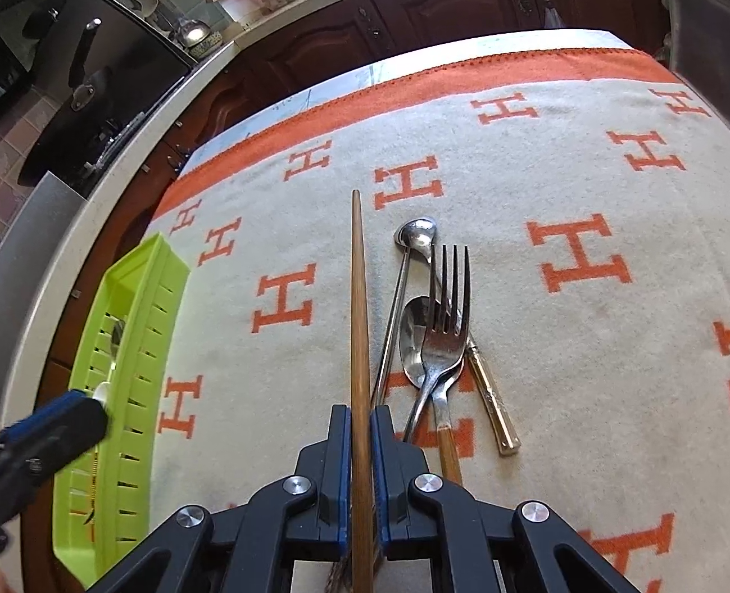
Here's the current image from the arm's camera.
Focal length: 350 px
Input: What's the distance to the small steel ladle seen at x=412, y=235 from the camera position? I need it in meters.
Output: 0.196m.
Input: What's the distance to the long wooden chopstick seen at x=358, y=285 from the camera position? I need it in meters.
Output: 0.159m.
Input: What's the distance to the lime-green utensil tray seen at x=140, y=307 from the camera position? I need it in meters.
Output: 0.230m.
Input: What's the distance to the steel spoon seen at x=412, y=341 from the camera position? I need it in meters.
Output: 0.160m.
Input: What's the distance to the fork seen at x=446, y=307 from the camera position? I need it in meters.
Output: 0.162m.
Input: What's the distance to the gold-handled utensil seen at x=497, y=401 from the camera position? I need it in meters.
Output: 0.131m.
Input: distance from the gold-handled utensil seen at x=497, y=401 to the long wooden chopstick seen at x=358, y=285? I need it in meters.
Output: 0.081m.
